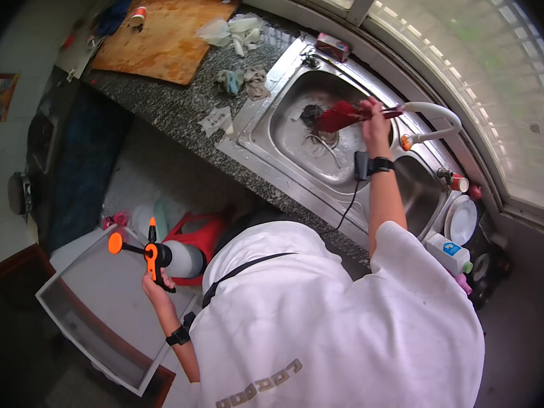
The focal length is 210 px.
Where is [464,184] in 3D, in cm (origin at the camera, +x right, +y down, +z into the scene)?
(70.7, -7.9, 51.7)

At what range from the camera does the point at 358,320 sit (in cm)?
19.6

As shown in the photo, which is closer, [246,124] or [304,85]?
[246,124]

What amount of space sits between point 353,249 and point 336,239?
0.242 feet

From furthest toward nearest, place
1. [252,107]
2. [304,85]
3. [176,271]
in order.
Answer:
[304,85] > [252,107] > [176,271]

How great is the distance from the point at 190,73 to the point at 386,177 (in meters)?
0.66

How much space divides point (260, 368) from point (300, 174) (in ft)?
1.78

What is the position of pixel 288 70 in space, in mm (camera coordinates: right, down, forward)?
(52, -427, 568)

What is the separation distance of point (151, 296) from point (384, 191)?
0.58 meters

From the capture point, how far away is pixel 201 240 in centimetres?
107.7

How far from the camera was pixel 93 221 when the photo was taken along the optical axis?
1.30 m

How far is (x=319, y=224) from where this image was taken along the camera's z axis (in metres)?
0.67

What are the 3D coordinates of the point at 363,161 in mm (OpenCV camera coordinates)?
(212, -101, 448)

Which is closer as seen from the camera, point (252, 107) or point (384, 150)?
point (384, 150)

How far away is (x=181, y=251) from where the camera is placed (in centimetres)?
52.4

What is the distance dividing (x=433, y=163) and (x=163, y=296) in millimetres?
938

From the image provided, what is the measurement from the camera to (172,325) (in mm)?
378

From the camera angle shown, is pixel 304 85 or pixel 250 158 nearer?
pixel 250 158

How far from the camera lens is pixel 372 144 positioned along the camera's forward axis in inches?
18.25

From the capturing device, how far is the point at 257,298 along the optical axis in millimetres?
305

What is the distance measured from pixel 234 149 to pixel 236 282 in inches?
16.74

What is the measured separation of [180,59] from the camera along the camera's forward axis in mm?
544

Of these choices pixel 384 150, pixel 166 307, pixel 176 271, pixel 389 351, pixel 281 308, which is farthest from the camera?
pixel 176 271
